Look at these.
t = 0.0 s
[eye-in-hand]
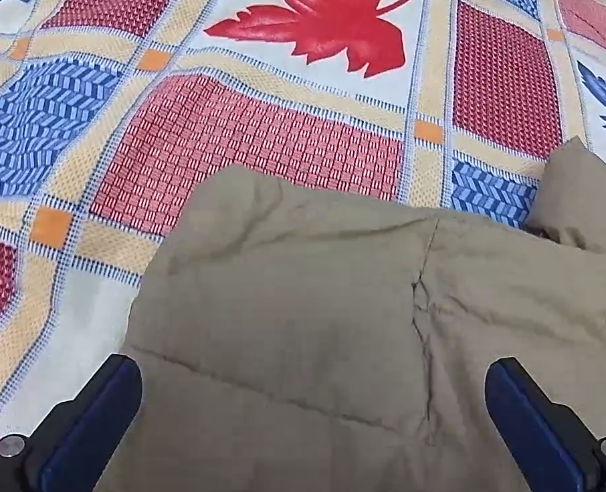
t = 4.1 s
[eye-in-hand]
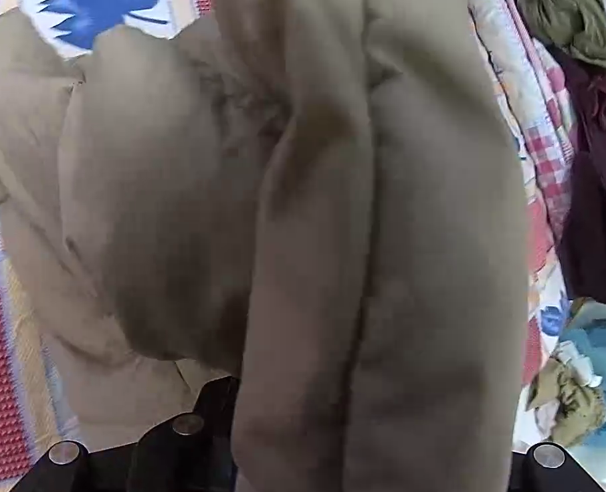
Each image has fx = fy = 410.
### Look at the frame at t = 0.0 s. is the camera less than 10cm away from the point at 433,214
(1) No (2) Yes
1

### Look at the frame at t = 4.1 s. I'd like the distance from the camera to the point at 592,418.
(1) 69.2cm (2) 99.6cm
1

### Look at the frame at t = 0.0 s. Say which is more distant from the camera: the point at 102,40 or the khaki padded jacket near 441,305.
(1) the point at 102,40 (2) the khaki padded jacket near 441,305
1

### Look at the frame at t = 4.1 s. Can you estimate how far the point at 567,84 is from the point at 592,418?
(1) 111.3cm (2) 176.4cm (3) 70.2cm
3

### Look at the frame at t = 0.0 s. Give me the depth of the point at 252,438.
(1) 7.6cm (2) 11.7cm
2

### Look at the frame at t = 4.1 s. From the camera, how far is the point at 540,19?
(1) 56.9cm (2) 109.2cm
1

